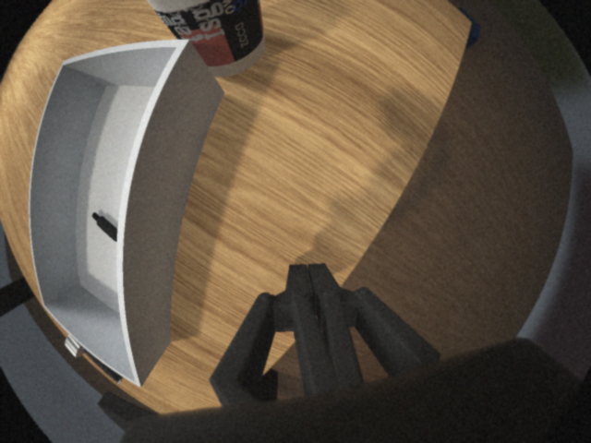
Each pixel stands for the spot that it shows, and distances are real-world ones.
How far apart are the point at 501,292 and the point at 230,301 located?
8.613 feet

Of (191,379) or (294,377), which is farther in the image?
(294,377)

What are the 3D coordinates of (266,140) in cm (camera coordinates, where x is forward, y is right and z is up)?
(11.9, -1.8, 5.0)

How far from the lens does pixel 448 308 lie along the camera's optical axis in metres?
1.24

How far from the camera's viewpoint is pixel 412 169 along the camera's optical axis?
0.12m

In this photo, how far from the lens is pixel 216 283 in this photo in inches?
5.23

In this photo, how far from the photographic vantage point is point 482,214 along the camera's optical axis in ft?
3.67

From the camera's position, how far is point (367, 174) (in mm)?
125

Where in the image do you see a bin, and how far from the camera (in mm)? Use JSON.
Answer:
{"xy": [101, 190], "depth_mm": 113}

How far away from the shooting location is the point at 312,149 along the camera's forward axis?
12.1cm

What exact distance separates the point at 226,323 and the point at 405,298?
1390mm

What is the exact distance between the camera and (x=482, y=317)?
1.31 meters

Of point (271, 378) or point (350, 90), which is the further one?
point (271, 378)

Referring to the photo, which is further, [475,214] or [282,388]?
[282,388]

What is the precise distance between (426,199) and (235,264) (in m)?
1.27

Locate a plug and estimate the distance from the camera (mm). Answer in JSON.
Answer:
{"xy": [106, 226], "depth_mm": 110}

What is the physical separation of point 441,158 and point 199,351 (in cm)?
145.6

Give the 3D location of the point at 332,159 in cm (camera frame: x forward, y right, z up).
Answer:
(12.2, 2.3, 3.9)

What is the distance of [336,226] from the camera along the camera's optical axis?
13.0 centimetres
